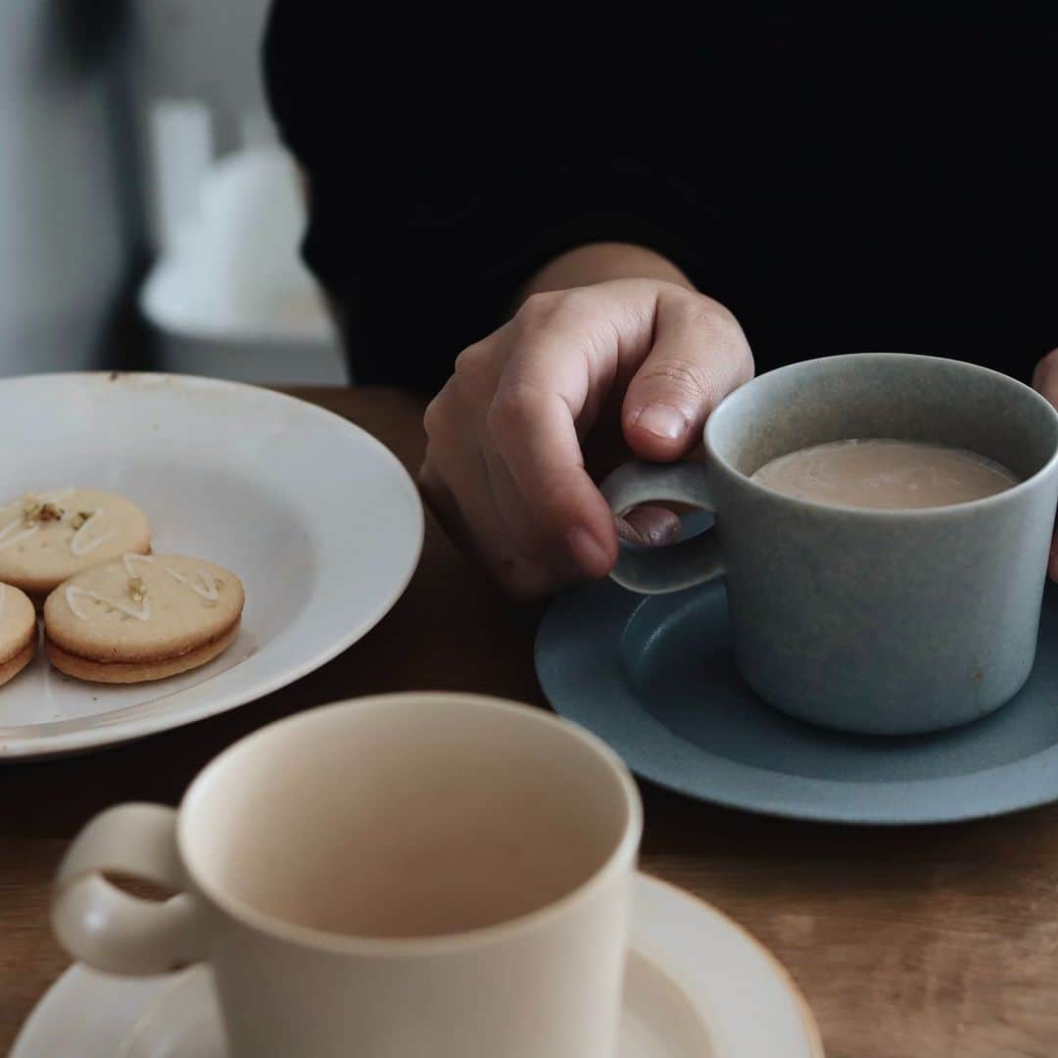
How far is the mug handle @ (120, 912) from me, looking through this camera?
Maybe 40 cm.

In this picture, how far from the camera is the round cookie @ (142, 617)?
Estimated at 59 cm.

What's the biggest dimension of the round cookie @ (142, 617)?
Best guess, 6 cm.

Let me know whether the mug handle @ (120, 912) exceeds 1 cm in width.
yes

